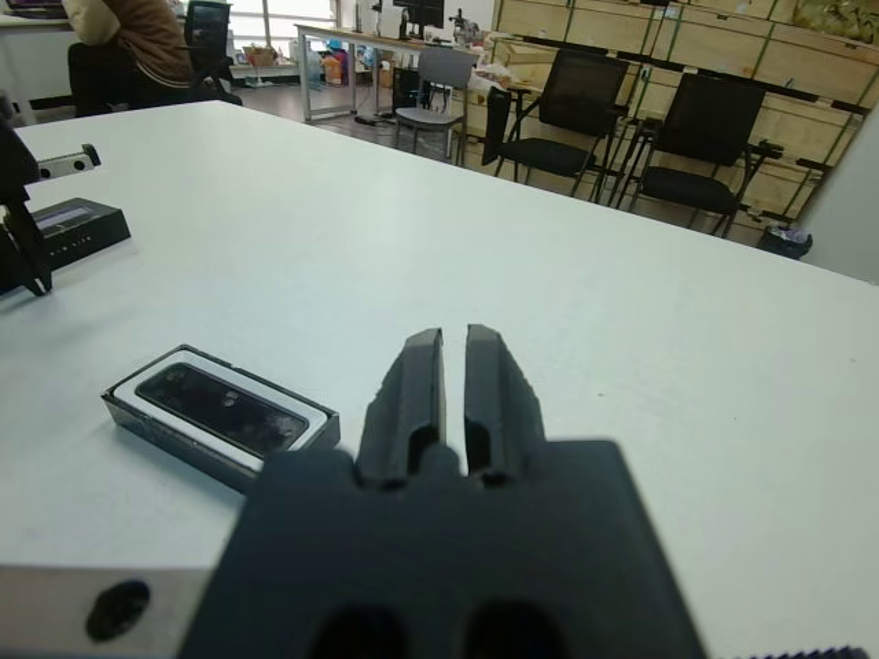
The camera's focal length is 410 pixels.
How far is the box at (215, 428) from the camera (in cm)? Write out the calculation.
True size: about 5.3 cm
Edge pixels: (197, 468), (242, 369)
Size in the image = sqrt((242 - 197)^2 + (468 - 369)^2) = 109 px
Depth = focal length * true size / size in the image = 410 * 5.3 / 109 = 19.9 cm
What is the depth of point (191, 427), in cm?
19.1
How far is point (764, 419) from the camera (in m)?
0.279
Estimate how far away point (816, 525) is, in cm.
21.5
